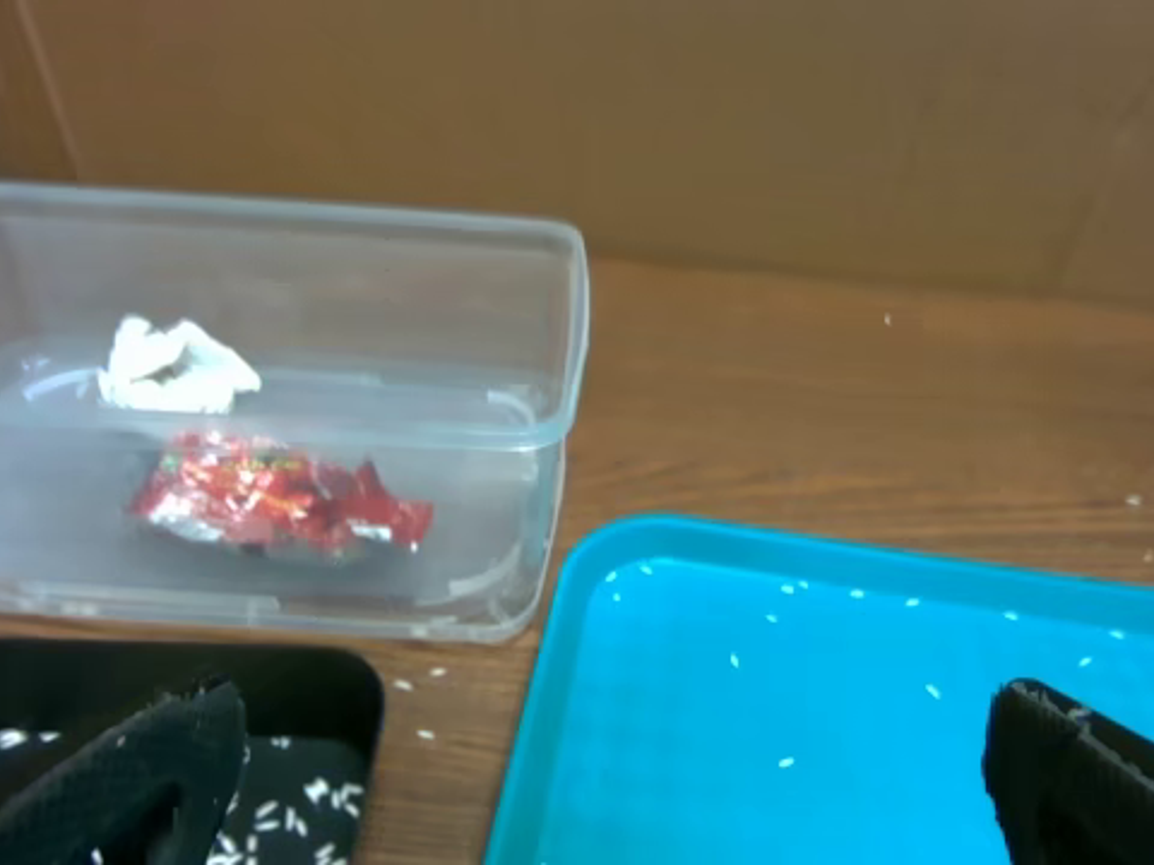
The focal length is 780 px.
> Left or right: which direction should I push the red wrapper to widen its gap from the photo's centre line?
Left
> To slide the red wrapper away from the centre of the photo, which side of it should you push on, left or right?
Right
